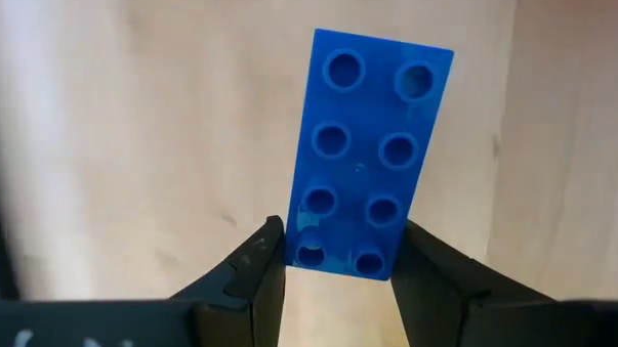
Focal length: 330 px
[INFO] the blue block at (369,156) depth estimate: 83 mm.
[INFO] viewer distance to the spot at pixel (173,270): 197 mm.
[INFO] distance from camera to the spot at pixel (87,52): 182 mm.
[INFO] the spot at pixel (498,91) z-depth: 141 mm.
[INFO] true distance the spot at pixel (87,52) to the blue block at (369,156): 181 mm.
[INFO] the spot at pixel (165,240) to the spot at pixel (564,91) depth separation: 58 mm.
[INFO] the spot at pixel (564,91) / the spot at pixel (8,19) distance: 287 mm.
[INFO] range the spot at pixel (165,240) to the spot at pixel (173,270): 20 mm.
